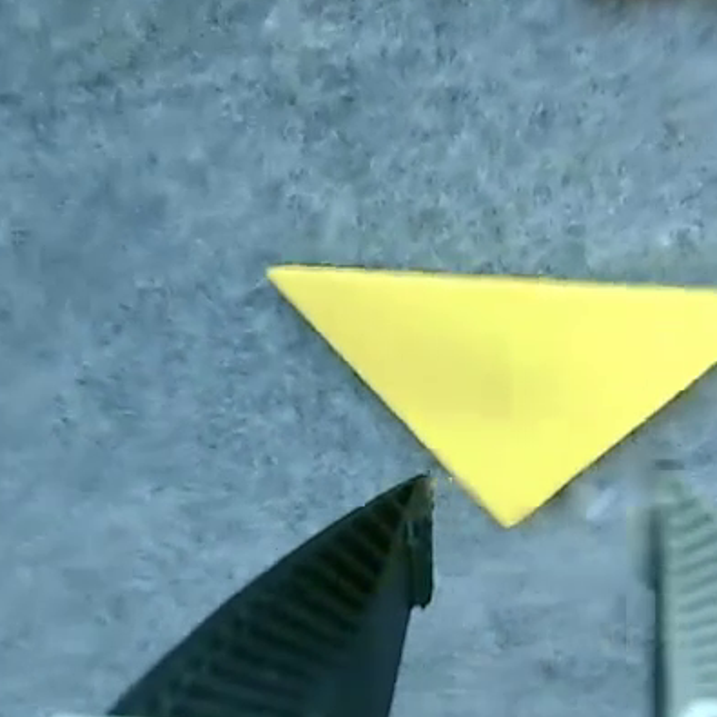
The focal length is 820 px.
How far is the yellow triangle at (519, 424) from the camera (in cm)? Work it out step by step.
Physical size ≈ 5.1 cm
Opposite edges: (514, 524), (528, 277)
Apparent size = sqrt((528 - 514)^2 + (524 - 277)^2) = 247 px
Depth = focal length * physical size / apparent size = 820 * 5.1 / 247 = 16.9 cm
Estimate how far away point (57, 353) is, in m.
0.175
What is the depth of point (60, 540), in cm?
18.7
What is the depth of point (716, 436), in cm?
16.1
